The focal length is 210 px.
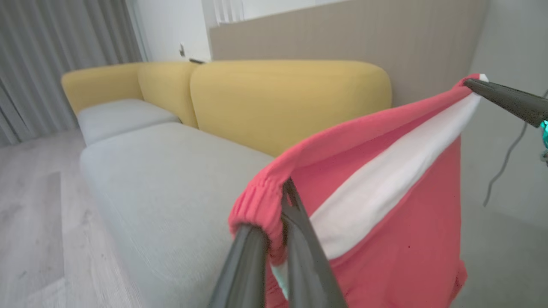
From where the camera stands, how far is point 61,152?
1815 millimetres

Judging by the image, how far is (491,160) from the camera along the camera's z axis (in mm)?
831

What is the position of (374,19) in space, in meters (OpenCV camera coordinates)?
(0.362, -0.524, 0.741)

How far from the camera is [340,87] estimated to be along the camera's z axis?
24.89 inches

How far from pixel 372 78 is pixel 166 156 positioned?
804 millimetres

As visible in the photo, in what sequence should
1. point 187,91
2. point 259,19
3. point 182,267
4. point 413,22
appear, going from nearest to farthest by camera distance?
point 182,267 → point 413,22 → point 259,19 → point 187,91

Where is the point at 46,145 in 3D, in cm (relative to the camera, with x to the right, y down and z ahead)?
(-230.9, -18.5, 200.1)

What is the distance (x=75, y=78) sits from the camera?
73.17 inches

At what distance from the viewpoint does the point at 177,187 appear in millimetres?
648

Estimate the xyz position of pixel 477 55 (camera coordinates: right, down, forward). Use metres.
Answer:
(0.764, -0.408, 0.750)

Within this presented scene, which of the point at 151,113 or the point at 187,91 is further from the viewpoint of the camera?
the point at 151,113

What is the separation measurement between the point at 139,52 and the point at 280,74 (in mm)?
2895

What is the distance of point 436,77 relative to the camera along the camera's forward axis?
2.204ft

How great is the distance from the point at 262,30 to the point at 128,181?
0.996 m

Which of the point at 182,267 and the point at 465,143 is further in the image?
the point at 465,143

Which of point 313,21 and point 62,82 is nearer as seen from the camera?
point 313,21

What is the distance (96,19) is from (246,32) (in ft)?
7.849

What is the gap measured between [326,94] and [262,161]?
32.9 centimetres

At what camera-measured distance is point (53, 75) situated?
2.212 m

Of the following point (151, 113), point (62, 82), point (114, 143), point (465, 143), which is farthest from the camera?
point (62, 82)

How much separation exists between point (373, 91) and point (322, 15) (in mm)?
465

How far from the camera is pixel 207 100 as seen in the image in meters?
1.203

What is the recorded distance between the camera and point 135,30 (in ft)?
8.375
